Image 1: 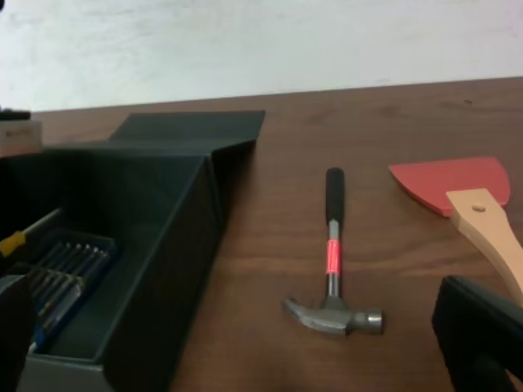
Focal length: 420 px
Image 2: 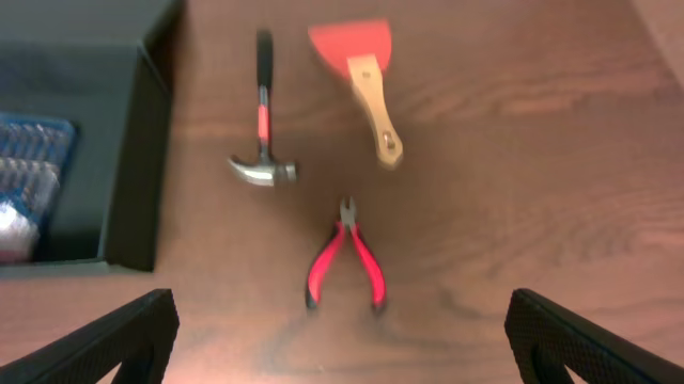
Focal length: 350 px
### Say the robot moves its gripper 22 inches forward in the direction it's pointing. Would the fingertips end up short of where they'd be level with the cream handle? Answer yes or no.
No

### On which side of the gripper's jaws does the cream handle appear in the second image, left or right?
Right

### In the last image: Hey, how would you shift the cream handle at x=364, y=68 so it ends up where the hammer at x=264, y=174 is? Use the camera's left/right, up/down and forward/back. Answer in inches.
Left 3.9 inches, then down 4.7 inches, then back 1.9 inches

